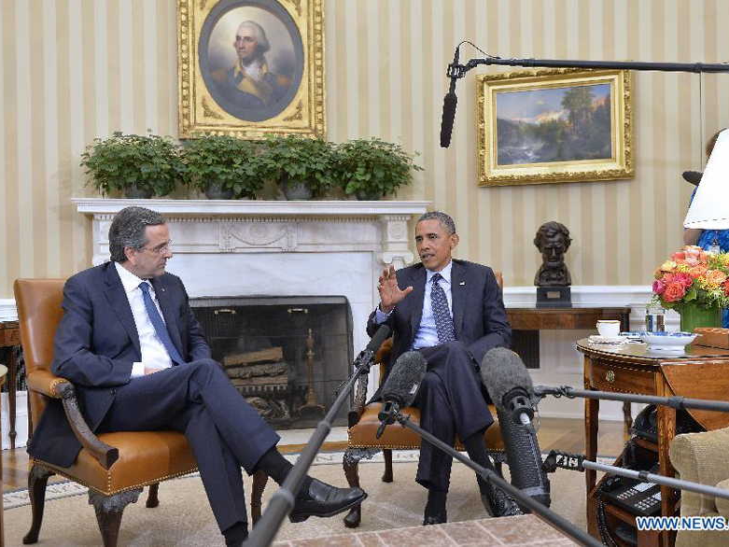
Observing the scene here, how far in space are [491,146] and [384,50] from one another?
3.74ft

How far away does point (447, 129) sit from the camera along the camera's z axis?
3405mm

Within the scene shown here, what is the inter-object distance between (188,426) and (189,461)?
0.16m

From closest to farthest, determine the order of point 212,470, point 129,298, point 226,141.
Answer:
point 212,470
point 129,298
point 226,141

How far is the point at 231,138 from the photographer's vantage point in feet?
17.2

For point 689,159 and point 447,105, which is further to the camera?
point 689,159

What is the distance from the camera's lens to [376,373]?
218 inches

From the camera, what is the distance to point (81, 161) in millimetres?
5348

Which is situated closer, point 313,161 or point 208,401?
point 208,401

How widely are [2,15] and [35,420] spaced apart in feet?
11.7

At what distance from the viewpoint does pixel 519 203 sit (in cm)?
572

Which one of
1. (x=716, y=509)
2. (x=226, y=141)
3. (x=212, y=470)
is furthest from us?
(x=226, y=141)

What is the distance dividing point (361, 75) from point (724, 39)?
2759 millimetres

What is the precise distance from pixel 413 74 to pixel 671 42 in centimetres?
197

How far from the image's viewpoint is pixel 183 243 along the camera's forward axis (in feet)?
17.4

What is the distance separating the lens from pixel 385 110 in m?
5.75

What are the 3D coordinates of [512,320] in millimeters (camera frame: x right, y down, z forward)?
(1051, 334, 5118)

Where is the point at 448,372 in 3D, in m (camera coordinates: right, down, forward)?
(0.36, 0.43, 3.11)

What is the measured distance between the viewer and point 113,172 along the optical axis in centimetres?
496

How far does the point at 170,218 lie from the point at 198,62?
1.22 metres

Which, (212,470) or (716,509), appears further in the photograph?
(212,470)

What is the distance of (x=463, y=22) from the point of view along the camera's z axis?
5727 mm

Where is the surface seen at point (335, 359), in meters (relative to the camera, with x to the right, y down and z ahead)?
(-0.22, 0.66, 5.51)
